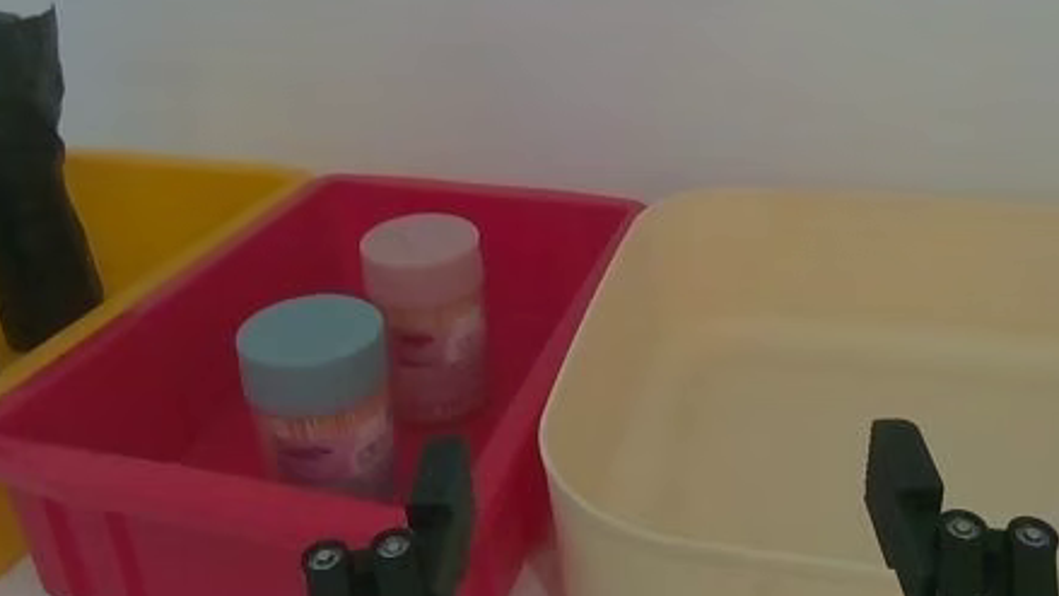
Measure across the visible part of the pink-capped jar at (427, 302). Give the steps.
Physical span ≈ 8.7 cm
Edges: (416, 217), (443, 420)
Span in the image = √((443 − 416)² + (420 − 217)²) = 205 px
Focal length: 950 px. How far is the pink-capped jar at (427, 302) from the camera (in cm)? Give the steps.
Depth = focal length × physical span ÷ span in the image = 950 × 8.7 ÷ 205 = 40.3 cm
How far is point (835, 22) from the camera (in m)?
0.450
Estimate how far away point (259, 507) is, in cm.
26.8
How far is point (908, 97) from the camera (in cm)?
45.9
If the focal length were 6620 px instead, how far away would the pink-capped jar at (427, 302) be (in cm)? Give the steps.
Depth = focal length × physical span ÷ span in the image = 6620 × 8.7 ÷ 205 = 280.9 cm
